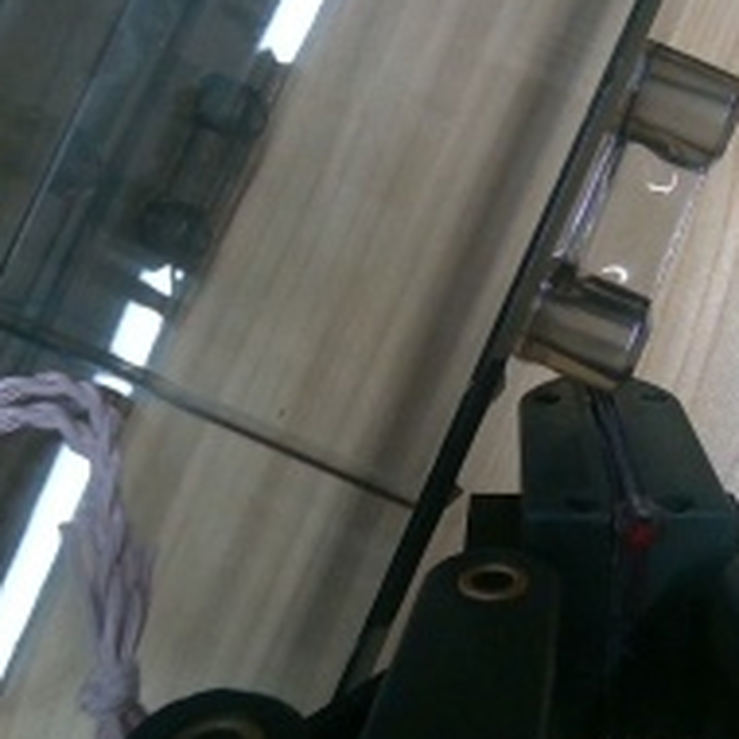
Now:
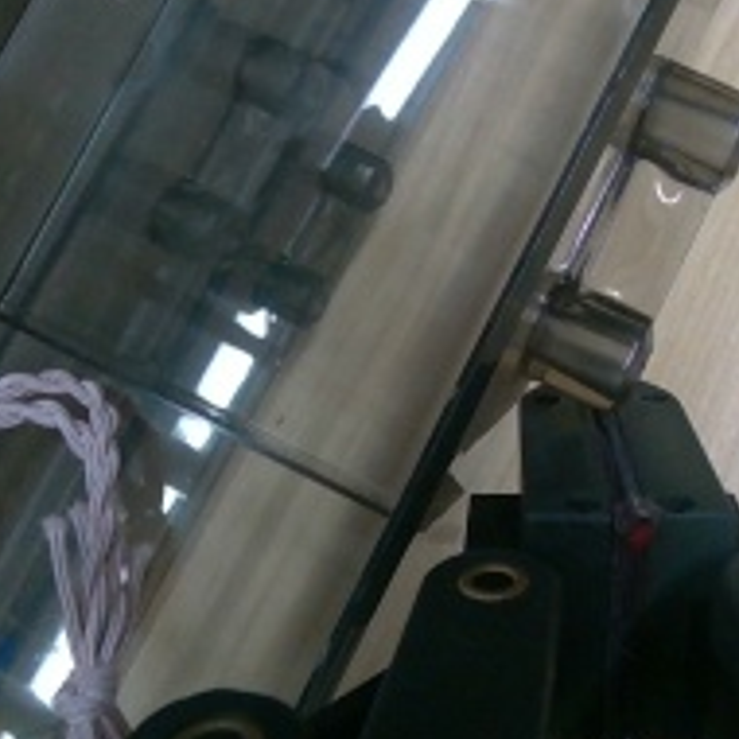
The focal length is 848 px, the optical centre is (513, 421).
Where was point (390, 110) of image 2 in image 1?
[286, 54]
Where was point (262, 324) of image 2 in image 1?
[167, 267]
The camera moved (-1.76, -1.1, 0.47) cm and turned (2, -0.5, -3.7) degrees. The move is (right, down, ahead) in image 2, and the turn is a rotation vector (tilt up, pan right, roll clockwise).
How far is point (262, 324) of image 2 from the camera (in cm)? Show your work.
In image 1: (167, 267)
Lens distortion: small
With the camera's turn undone = (167, 267) rotated by (-2, 0.5, 3.7) degrees = (187, 276)
Parallax in x = 187 - 262 = -75 px
Pixels from centre = 187 - 513 = -326 px
Depth = (focal length × move right - pixels from centre × move ahead) / parallax = (848 × (-1.76) - (-326) × 0.47) / (-75) = (-1492.48 - (-153.22)) / (-75) = -1339.26 / (-75) = 17.9 cm
